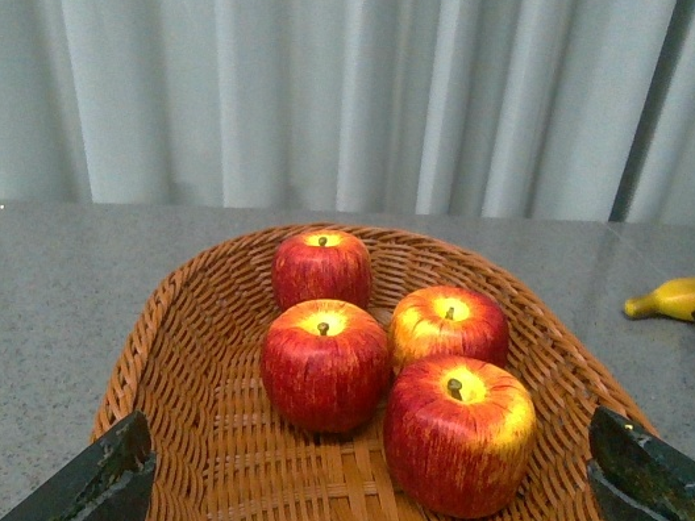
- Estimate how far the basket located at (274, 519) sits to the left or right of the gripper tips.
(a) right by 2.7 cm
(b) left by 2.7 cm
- b
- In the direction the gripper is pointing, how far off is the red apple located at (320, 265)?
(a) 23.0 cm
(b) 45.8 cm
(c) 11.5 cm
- a
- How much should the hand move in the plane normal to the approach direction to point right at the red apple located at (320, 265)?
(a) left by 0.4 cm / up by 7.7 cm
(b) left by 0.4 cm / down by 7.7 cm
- b
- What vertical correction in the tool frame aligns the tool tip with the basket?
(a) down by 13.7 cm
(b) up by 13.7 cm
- a
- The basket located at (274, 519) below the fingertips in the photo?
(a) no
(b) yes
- b
